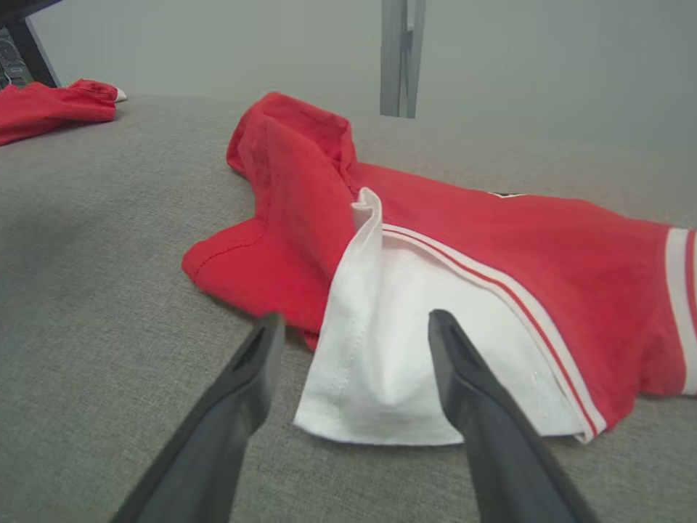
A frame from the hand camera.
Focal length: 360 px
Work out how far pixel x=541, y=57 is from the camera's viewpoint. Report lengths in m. 0.562 metres
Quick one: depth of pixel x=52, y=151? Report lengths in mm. 359 millimetres
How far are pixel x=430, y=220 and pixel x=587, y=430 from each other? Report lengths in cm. 12.9 centimetres
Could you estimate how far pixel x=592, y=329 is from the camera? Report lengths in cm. 15.7 centimetres
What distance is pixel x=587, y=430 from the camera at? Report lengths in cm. 12.9 centimetres
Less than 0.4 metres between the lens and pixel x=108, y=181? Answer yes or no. yes
